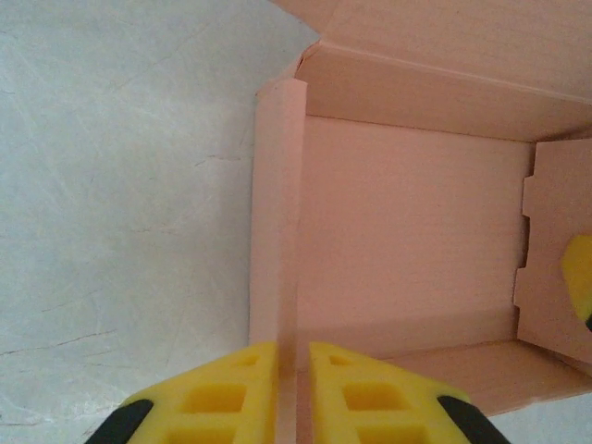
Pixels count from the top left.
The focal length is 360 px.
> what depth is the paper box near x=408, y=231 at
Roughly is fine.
15 centimetres.
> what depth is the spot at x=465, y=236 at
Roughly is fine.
16 centimetres.
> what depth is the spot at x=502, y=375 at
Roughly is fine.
15 centimetres.
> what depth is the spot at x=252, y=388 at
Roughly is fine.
7 centimetres.
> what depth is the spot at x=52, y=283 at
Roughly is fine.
11 centimetres.
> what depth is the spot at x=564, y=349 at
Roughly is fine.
15 centimetres.
